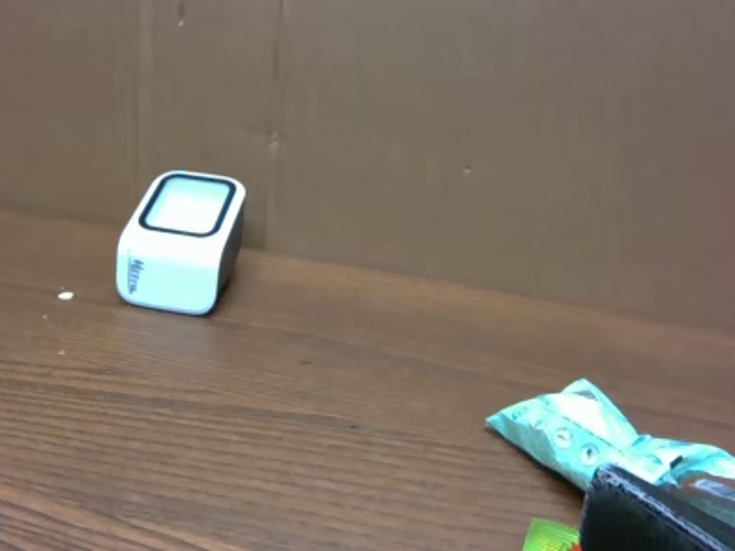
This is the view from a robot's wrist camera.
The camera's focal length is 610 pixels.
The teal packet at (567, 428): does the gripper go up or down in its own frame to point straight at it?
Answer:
down
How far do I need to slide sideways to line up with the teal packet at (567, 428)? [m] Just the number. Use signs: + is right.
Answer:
0.166
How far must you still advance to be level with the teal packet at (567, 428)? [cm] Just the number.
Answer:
21.9
